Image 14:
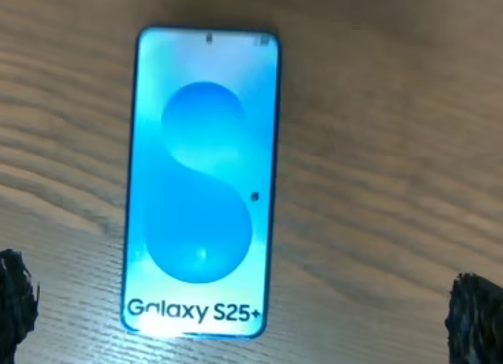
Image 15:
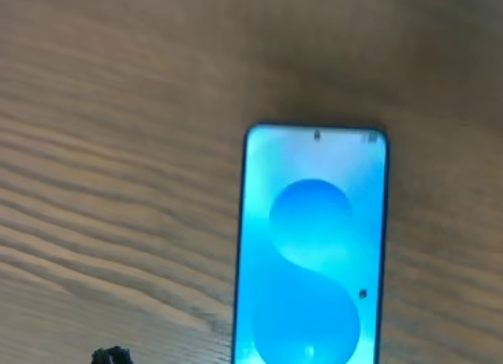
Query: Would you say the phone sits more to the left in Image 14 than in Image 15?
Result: yes
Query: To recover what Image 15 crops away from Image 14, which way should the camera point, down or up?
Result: down
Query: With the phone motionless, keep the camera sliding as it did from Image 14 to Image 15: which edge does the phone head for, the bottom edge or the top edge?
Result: the bottom edge
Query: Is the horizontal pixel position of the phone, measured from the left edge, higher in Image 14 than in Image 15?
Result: no
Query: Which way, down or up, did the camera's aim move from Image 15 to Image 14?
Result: down
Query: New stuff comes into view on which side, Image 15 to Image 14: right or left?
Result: right
